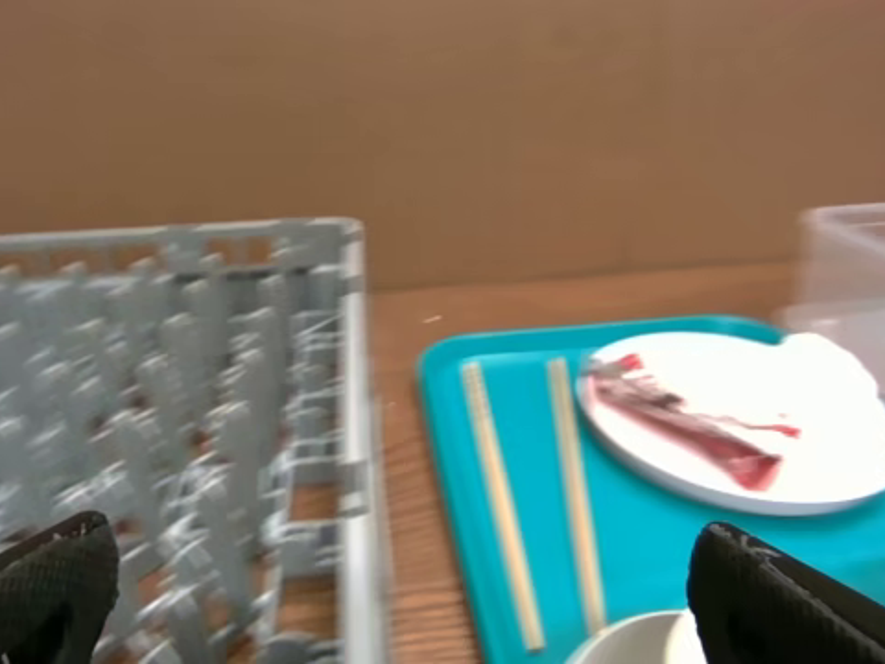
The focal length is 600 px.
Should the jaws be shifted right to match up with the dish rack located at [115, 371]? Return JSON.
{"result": false}

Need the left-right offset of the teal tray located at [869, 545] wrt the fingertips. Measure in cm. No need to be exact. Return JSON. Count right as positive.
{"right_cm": 24}

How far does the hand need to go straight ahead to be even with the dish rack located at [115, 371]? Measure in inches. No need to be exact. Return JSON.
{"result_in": 11}

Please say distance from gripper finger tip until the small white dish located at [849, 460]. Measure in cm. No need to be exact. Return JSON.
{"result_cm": 38}

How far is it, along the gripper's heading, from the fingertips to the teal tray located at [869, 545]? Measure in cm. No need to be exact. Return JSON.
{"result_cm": 16}

